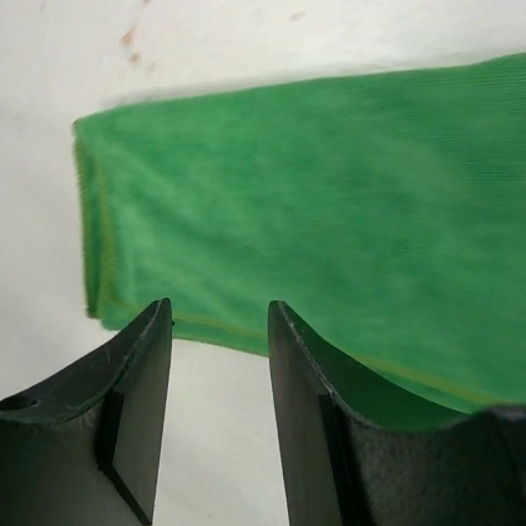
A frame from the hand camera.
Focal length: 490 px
How far do I shift left or right to line up with the green towel at (400, 205), in metres? Digits only. Count right as positive.

0.079

Is the green towel at (400, 205) beyond where the jaws end up after a 0.035 m advance along their pointing direction?

yes

